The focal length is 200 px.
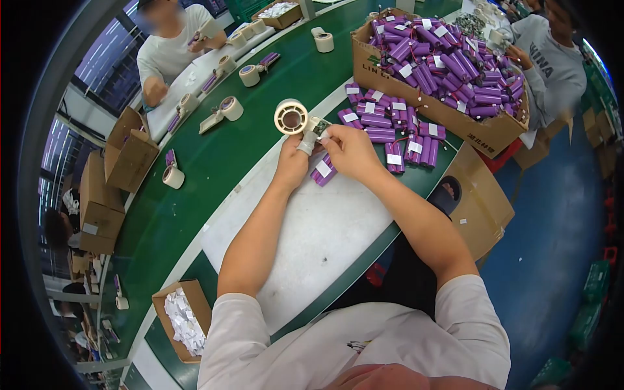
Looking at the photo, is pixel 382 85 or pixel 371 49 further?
pixel 382 85

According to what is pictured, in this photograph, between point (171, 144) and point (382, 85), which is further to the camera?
point (171, 144)

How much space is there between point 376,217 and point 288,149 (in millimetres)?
206

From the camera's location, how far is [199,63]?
2.010 feet

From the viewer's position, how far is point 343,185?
0.397 metres

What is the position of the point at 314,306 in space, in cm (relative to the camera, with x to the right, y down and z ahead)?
(-2.0, 22.6, 34.9)

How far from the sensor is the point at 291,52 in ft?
1.836

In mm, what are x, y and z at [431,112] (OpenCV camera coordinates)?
(243, -181, 379)

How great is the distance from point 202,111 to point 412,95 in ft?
2.150

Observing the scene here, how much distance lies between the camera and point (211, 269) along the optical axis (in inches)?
15.52

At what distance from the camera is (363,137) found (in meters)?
0.305

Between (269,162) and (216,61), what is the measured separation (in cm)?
57.6

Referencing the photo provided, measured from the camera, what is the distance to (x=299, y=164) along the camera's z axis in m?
0.347

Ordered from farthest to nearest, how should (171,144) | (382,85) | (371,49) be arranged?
(171,144)
(382,85)
(371,49)

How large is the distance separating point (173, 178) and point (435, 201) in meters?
0.918

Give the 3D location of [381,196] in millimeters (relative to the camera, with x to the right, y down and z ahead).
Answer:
(91, 6, 314)

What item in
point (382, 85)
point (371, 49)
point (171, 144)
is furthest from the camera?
point (171, 144)

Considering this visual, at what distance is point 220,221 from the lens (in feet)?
1.388

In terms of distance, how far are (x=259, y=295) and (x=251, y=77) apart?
590 millimetres

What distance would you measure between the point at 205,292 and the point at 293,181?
14.20 inches

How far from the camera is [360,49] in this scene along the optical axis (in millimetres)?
336

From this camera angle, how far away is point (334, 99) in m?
0.468

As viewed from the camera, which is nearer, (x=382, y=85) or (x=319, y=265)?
(x=319, y=265)
